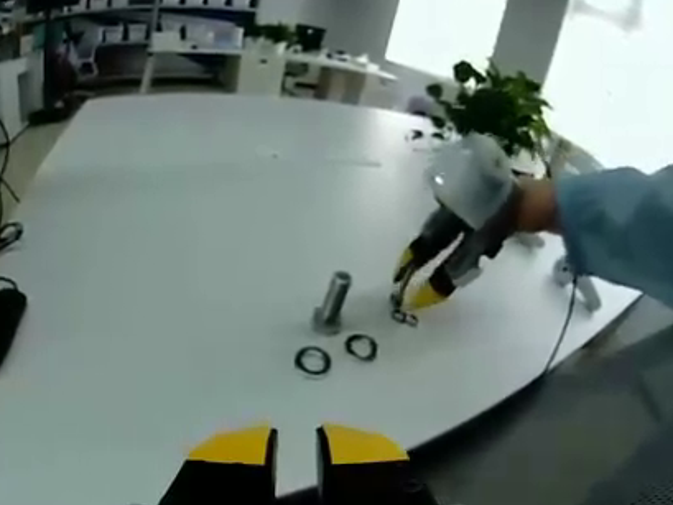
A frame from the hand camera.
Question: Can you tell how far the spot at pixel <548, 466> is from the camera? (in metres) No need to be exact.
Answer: 0.28 metres

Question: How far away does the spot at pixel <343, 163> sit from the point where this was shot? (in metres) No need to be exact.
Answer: 0.77 metres

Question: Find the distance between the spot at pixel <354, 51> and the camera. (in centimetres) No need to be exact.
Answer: 473 centimetres

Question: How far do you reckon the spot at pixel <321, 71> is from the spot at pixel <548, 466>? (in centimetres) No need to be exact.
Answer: 438 centimetres

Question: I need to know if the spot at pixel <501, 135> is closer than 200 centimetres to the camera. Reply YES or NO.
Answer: YES

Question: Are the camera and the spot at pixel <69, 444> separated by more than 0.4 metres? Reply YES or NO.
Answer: NO

